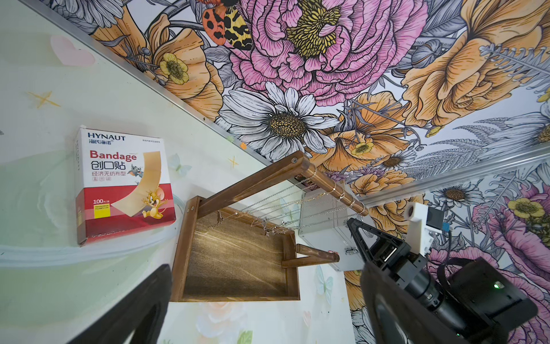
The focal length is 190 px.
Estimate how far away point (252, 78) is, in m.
0.417
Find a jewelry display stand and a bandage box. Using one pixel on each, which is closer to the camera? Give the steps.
Jewelry display stand: at (235, 261), depth ≈ 39.9 cm
Bandage box: at (125, 199), depth ≈ 25.4 cm
Compare the depths: 25.4 < 39.9
Closer to the camera: bandage box
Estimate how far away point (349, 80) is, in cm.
41.8
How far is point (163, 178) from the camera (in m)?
0.303
